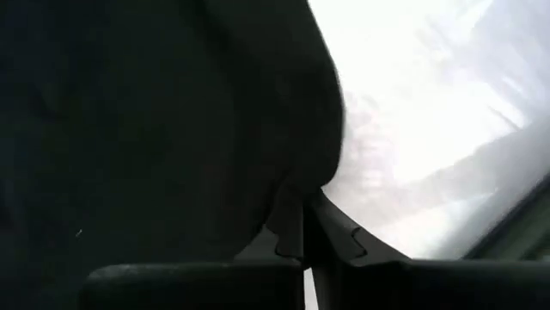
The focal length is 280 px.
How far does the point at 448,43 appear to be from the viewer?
139 millimetres

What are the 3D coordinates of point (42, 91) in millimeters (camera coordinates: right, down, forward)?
(-119, -33, 141)

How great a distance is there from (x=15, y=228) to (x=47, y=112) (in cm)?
6.6

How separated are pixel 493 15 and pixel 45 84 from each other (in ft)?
0.743

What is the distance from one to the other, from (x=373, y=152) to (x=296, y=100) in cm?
5.1

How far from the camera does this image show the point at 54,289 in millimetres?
154

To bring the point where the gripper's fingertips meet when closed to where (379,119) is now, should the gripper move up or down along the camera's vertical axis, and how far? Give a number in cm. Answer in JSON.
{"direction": "up", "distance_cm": 3.8}

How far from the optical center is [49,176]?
0.482 feet

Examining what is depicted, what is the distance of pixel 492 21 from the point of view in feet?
0.445

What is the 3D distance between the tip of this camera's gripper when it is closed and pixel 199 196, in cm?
6.1

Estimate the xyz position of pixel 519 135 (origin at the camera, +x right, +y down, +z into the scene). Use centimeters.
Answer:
(12.6, -1.1, 14.2)

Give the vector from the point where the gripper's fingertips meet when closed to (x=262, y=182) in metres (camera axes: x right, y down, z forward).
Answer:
(-0.017, -0.006, 0.031)

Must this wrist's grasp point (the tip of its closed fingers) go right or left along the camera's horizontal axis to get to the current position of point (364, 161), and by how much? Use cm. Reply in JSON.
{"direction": "right", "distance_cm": 3.7}

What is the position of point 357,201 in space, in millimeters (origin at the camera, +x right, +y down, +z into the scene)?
(45, 25, 153)

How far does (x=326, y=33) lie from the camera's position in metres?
0.138

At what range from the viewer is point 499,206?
147mm

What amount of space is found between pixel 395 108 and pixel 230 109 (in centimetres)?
8.4

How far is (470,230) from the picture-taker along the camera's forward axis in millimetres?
150

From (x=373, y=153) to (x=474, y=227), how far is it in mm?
69

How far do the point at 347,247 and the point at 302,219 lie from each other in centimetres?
1.9

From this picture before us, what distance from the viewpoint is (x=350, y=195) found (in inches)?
6.01

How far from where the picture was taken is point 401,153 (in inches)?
5.80
